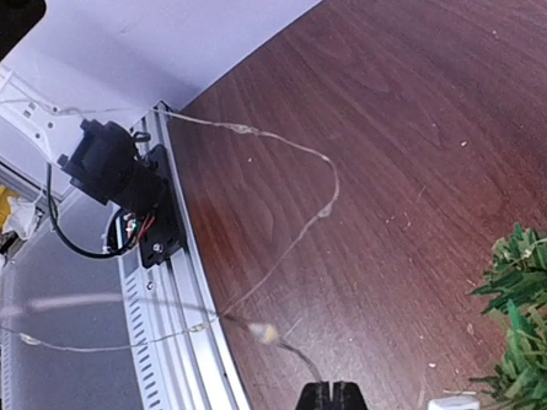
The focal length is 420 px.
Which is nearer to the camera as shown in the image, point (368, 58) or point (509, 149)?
point (509, 149)

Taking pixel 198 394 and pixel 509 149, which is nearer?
pixel 509 149

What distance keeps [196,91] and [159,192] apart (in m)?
0.24

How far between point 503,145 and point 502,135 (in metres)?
0.01

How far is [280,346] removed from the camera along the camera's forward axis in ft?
1.16

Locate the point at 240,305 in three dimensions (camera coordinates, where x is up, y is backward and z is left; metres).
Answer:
(-0.097, -0.400, 0.033)

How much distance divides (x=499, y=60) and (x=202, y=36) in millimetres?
454

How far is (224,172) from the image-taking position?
1.665ft

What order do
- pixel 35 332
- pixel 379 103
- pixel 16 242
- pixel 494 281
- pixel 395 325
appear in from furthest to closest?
pixel 16 242 → pixel 35 332 → pixel 379 103 → pixel 395 325 → pixel 494 281

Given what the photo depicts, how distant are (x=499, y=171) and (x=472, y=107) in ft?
0.25

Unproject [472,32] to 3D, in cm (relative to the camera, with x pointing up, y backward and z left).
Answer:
(19.1, -39.6, -21.7)

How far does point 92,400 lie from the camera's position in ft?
1.47

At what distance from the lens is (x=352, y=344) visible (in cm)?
32.0

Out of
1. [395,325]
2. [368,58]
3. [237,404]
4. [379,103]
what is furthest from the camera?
[368,58]

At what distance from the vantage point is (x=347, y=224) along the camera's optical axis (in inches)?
14.79

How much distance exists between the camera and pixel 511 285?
0.13 meters

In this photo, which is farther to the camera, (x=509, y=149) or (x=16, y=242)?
(x=16, y=242)

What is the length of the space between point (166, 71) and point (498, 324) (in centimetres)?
60.4

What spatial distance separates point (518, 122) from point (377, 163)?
0.14 m

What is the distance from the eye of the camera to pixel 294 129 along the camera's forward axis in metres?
0.47

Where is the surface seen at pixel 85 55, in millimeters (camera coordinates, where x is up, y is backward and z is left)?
(231, -593, 306)

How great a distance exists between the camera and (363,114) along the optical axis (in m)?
0.43

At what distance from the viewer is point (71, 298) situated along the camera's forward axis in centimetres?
56.7
